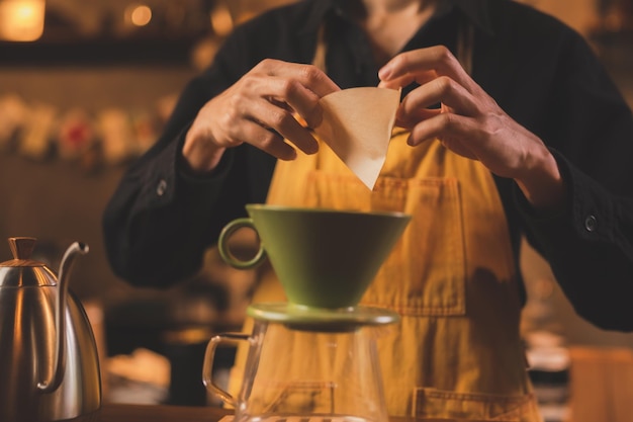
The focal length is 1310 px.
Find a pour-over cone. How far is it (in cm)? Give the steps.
Location: (326, 251)
Edges: (220, 245), (388, 253)
Apparent size = √((388 - 220)² + (253 - 245)²) = 168 px
Physical size ≈ 12.2 cm
Depth = focal length · physical size / apparent size = 1310 · 12.2 / 168 = 95.1 cm
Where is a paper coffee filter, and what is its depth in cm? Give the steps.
Location: (360, 128)
Edges: (358, 88), (369, 188)
Apparent size = √((369 - 358)² + (188 - 88)²) = 101 px
Physical size ≈ 8.0 cm
Depth = focal length · physical size / apparent size = 1310 · 8.0 / 101 = 103.8 cm
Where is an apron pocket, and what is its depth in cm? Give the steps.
Location: (419, 245)
Edges: (318, 170), (465, 312)
Apparent size = √((465 - 318)² + (312 - 170)²) = 204 px
Physical size ≈ 20.1 cm
Depth = focal length · physical size / apparent size = 1310 · 20.1 / 204 = 129.1 cm
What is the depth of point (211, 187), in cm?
126.6
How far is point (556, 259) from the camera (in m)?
1.23
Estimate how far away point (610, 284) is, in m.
1.25
